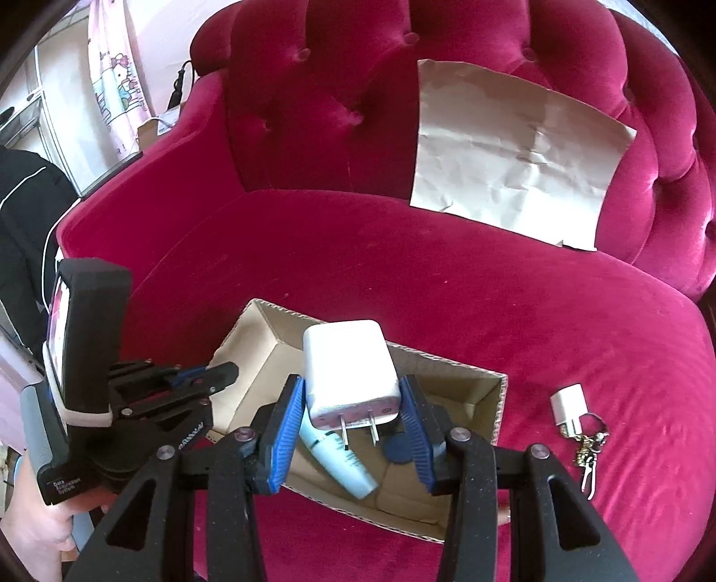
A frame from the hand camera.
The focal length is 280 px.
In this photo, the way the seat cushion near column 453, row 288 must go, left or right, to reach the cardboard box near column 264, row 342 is left.
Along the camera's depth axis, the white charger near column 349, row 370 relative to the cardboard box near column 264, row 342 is closer.
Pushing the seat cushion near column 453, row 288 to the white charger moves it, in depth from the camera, closer
